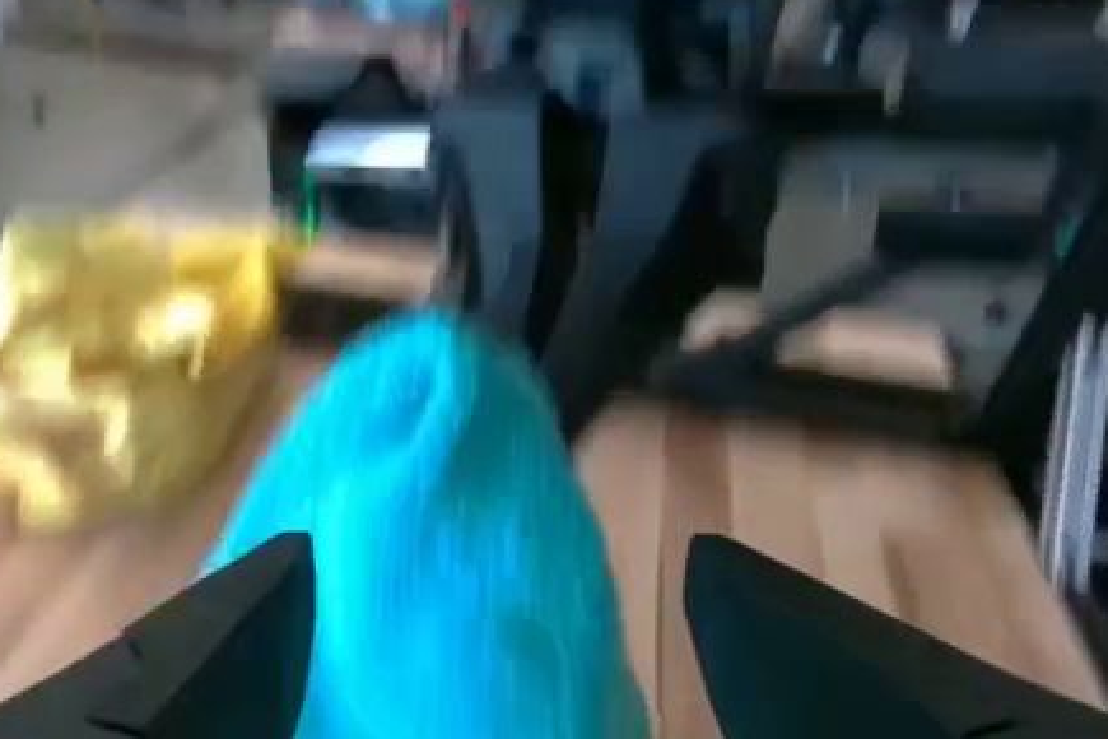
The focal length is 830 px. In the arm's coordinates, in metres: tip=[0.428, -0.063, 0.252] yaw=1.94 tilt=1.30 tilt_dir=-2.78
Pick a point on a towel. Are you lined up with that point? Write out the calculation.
Towel: pixel (444, 566)
Spot straight below the gripper: (495, 698)
Offset right in the picture: about -0.008 m
Offset up in the picture: about 0.015 m
Picture right, in the arm's axes = (cos(yaw), sin(yaw)) = (cos(1.94), sin(1.94)) = (-0.361, 0.933)
Picture up, in the arm's axes = (-sin(yaw), cos(yaw)) = (-0.933, -0.361)
Move = offset right * picture right + offset up * picture up = -0.008 * (-0.361, 0.933) + 0.015 * (-0.933, -0.361) = (-0.011, -0.013) m
Target = tip + move = (0.428, -0.063) + (-0.011, -0.013) = (0.417, -0.076) m
Length of the move = sqrt((-0.011)^2 + (-0.013)^2) = 0.017 m
Lined up (within 0.02 m)? 0.017 < 0.02, so yes
